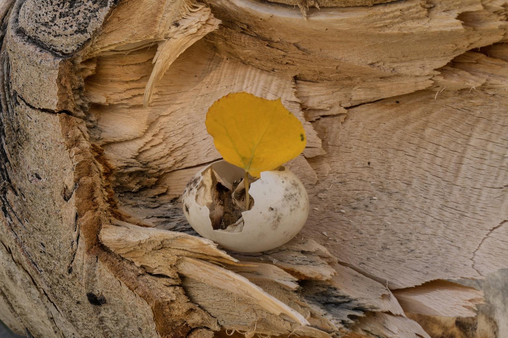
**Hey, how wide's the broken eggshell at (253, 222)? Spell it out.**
Four centimetres

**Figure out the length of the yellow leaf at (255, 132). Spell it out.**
Five centimetres

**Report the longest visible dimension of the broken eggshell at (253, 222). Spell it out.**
Six centimetres

